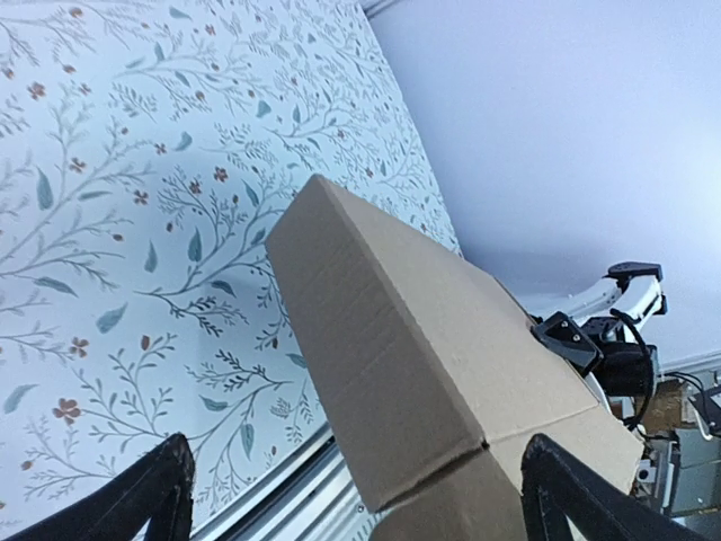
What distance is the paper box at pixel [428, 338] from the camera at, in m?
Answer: 0.147 m.
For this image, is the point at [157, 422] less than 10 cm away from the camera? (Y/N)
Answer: N.
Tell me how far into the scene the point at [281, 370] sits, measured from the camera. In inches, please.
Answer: 14.2 in.
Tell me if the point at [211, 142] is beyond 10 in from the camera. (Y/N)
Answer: Y.
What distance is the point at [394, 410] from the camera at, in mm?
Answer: 141 mm.
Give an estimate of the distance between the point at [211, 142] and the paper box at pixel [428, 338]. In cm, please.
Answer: 31.2 cm.
